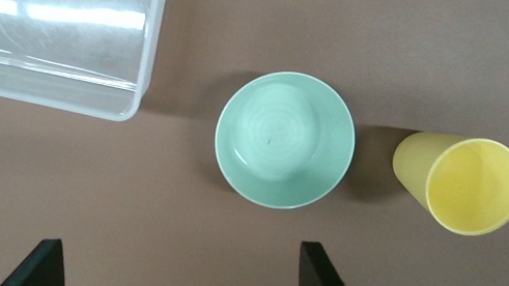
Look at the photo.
[request] To put the yellow cup located at (467, 180) where the mint-green bowl located at (284, 137) is, should it go right or left in the photo?
[reply] left
[request] Fingers open to 0.05 m. Is the mint-green bowl located at (284, 137) too wide for them? True or false?
[reply] true
[request] To get to the yellow cup located at (467, 180), what vertical direction in the photo does the mint-green bowl located at (284, 137) need to move in?
[reply] down
